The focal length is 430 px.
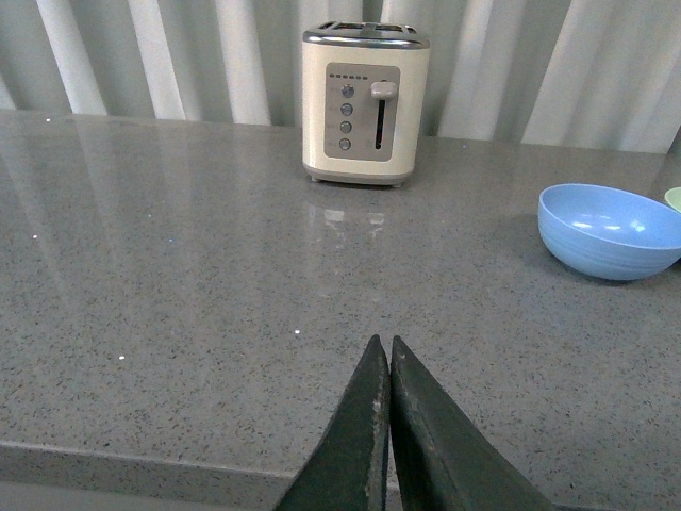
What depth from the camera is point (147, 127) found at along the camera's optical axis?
81.3 cm

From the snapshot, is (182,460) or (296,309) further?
(296,309)

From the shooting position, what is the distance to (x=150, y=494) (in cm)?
24.2

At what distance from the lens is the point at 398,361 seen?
88mm

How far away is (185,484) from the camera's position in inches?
9.38

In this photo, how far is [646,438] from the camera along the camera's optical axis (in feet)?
0.85

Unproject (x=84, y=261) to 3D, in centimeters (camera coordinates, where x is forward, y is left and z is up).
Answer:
(40.6, 24.6, 0.0)

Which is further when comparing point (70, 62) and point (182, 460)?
point (70, 62)

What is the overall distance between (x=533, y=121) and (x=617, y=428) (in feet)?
2.14

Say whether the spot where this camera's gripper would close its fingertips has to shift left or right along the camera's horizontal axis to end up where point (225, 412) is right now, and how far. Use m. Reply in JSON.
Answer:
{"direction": "left", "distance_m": 0.081}

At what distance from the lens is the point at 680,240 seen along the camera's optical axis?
392 mm

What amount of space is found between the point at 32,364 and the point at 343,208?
1.144 ft

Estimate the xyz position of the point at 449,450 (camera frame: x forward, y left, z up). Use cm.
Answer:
(6.5, -1.7, -2.9)

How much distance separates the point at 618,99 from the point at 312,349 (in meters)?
0.77

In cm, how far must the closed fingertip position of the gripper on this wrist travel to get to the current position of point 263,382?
20.3

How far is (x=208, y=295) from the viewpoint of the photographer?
1.201ft

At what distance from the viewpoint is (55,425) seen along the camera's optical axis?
252mm

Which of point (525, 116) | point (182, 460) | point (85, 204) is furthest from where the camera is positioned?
point (525, 116)

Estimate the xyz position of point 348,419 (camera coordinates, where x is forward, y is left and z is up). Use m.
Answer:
(0.071, -0.001, -0.026)

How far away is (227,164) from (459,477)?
0.65 metres

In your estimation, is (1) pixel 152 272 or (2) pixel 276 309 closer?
(2) pixel 276 309

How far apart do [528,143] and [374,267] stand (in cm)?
55.8

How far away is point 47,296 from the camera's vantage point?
0.36m

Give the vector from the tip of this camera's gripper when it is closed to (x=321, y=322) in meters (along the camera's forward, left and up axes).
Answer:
(0.240, 0.024, -0.027)

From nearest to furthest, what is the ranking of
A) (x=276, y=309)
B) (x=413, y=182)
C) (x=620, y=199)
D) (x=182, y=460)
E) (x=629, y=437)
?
(x=182, y=460)
(x=629, y=437)
(x=276, y=309)
(x=620, y=199)
(x=413, y=182)

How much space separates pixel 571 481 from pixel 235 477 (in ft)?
0.61

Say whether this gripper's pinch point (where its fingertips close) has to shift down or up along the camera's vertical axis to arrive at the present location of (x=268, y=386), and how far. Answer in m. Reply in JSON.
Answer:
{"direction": "down", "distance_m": 0.062}
